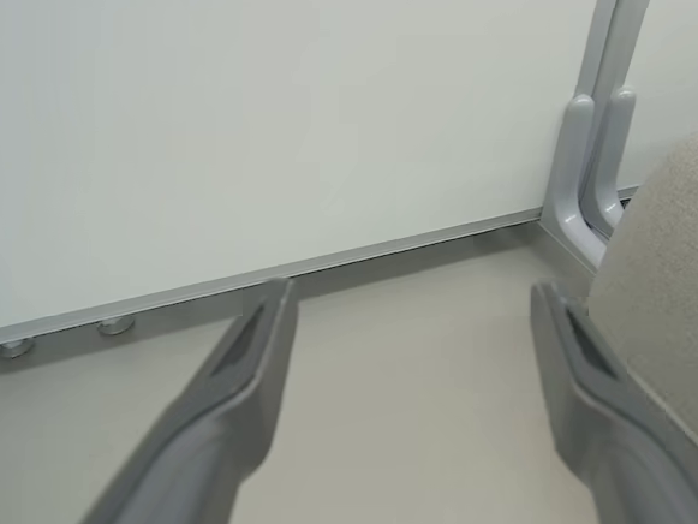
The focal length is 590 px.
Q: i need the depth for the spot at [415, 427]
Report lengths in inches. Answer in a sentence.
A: The spot at [415, 427] has a depth from the camera of 23.7 in.
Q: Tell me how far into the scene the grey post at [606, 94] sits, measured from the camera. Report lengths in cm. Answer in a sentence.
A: The camera sees the grey post at [606, 94] at a depth of 70.9 cm.
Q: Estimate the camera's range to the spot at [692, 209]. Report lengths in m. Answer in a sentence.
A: The spot at [692, 209] lies at roughly 0.427 m from the camera.
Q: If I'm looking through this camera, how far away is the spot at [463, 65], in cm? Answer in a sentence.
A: The estimated depth of the spot at [463, 65] from the camera is 61.1 cm.
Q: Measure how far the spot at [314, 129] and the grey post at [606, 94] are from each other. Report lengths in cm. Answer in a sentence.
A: The real-world distance between the spot at [314, 129] and the grey post at [606, 94] is approximately 37.9 cm.
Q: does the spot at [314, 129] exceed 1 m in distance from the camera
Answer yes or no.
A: No.
